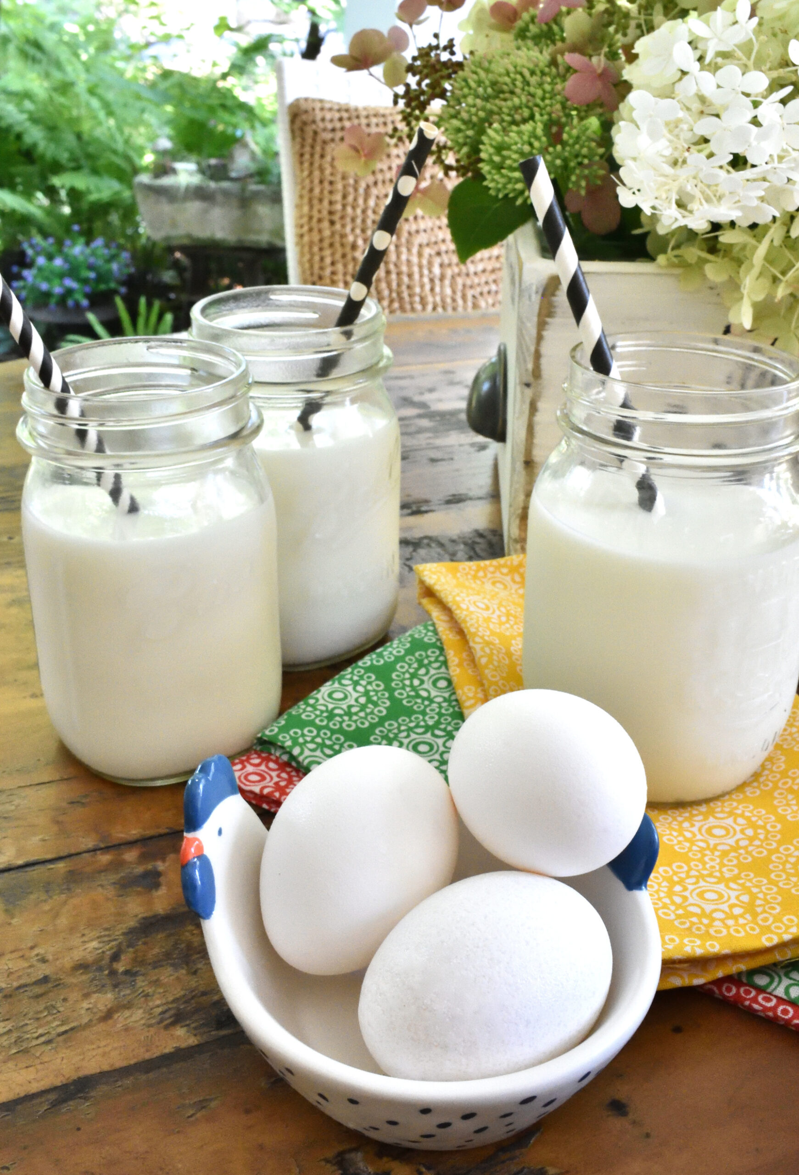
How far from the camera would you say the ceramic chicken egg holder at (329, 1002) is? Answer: I'd estimate 35.8 centimetres.
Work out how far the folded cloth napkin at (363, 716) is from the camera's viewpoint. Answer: Somewhere near 45.9 centimetres.
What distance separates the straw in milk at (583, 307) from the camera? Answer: Approximately 40.6 centimetres.
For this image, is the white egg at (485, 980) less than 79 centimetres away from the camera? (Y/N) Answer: Y
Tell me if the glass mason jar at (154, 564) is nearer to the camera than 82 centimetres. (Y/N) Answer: Y
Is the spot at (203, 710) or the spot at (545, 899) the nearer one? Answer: It looks like the spot at (545, 899) is nearer.
